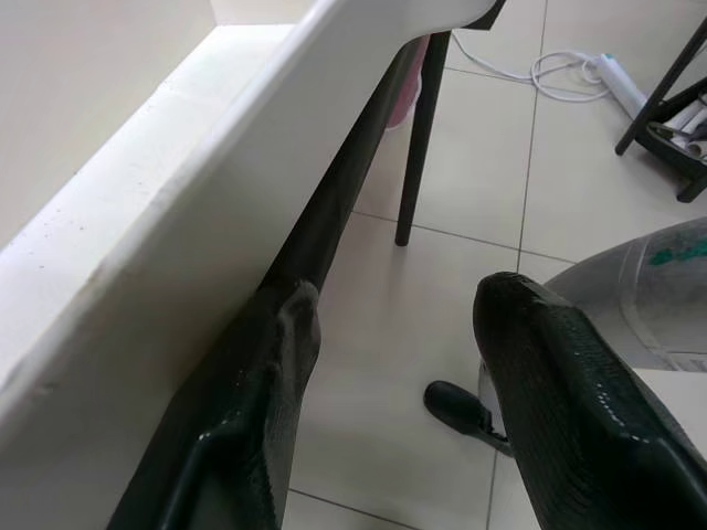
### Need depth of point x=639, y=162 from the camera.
about 41.4 inches

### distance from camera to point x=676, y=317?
about 10.0 inches

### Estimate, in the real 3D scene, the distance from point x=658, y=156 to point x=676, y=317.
about 37.2 inches

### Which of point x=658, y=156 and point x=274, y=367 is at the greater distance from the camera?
point x=658, y=156

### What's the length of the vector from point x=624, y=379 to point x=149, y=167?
about 6.8 inches

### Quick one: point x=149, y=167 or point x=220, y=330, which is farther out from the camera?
point x=149, y=167

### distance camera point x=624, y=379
about 2.4 inches

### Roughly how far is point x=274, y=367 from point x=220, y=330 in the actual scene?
about 0.7 inches

